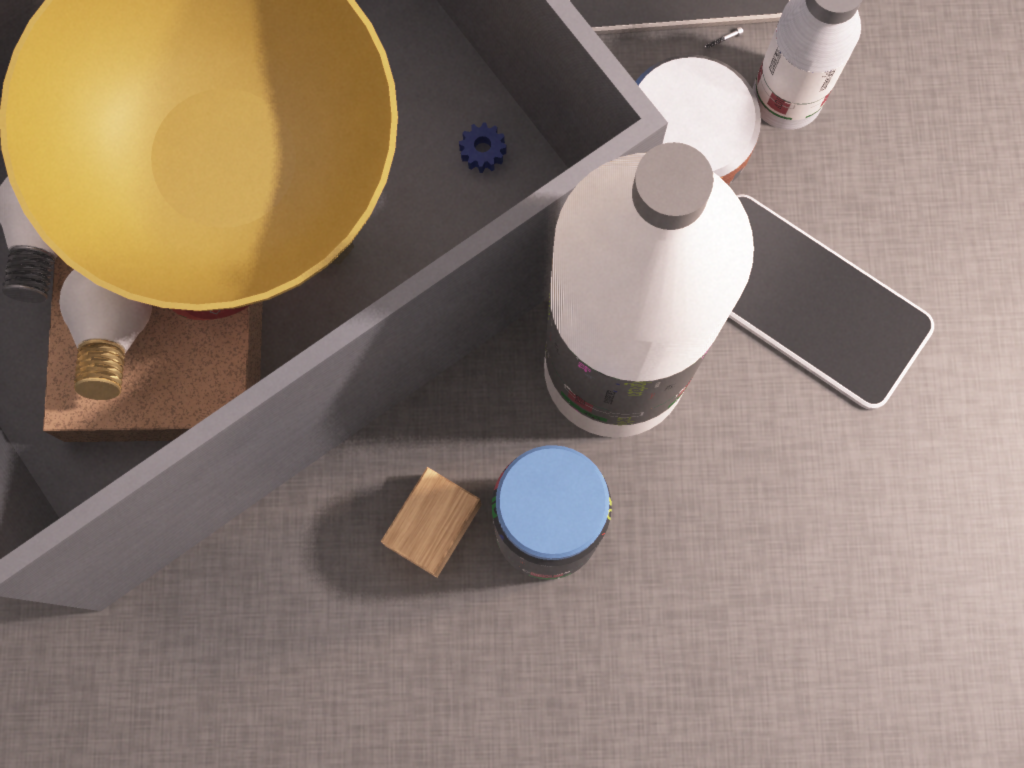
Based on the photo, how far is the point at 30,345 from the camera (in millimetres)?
796

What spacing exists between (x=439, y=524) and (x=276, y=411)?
0.143 m

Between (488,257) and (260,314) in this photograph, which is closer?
(488,257)

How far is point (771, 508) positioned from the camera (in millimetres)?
775

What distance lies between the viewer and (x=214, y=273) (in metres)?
0.674

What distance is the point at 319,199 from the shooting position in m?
0.689

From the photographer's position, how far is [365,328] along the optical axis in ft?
2.049

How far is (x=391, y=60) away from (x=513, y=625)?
0.371m

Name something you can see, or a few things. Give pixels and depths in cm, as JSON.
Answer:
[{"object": "phone", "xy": [827, 311], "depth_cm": 79.3}, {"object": "bulb", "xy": [100, 334], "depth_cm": 71.0}]

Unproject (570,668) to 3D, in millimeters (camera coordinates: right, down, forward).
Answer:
(34, 167, 755)

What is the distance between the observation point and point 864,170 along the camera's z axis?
2.696 ft

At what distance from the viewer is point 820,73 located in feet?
2.462

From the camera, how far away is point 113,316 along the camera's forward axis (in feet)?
2.339

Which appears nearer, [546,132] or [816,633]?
[816,633]

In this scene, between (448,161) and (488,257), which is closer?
(488,257)

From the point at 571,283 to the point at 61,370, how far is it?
13.81 inches

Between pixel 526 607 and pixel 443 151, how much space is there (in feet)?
0.961

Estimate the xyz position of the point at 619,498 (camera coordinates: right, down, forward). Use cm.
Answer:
(6.5, 6.9, 77.6)
